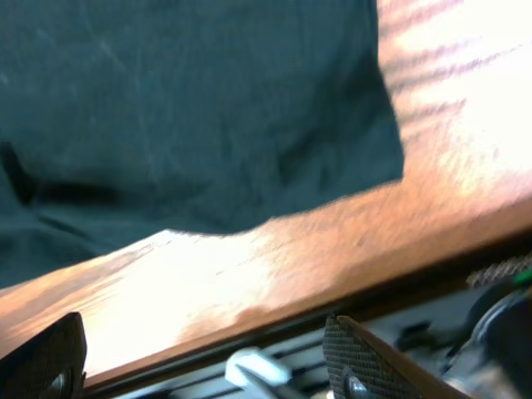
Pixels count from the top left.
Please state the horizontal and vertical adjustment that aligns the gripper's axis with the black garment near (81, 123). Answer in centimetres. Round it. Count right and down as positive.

(-7, -3)

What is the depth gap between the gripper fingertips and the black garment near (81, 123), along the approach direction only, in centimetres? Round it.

11

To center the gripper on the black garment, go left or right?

left

